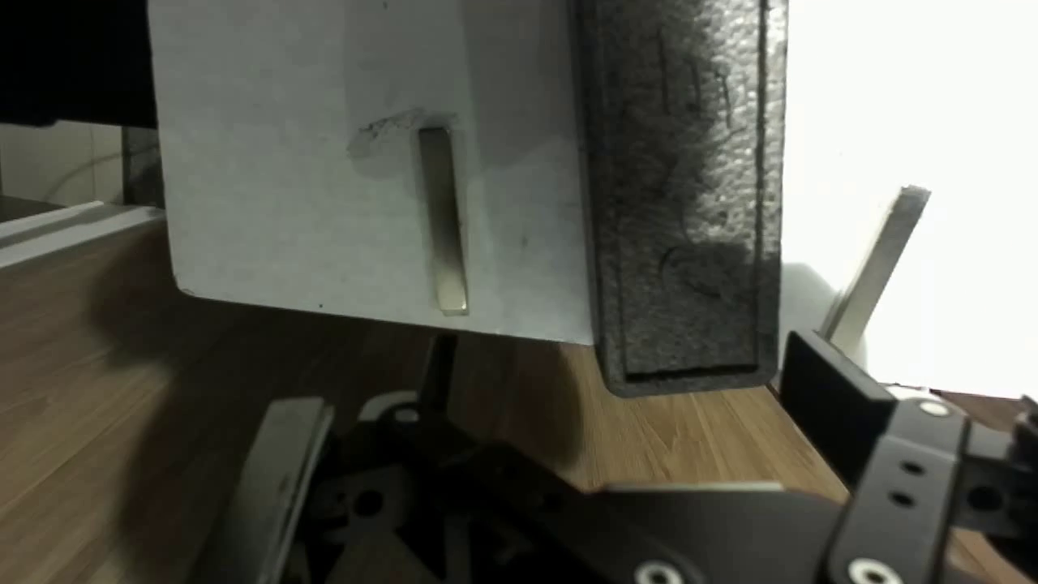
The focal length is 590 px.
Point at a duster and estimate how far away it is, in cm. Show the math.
Location: (688, 203)
Edge pixels: (587, 198), (782, 198)
Size in the image = 782 - 587 = 195 px
Actual size ≈ 5.1 cm
Distance from the camera = focal length * actual size / size in the image = 590 * 5.1 / 195 = 15.4 cm
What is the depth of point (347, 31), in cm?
17.9
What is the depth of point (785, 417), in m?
0.576
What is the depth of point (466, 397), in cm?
54.8
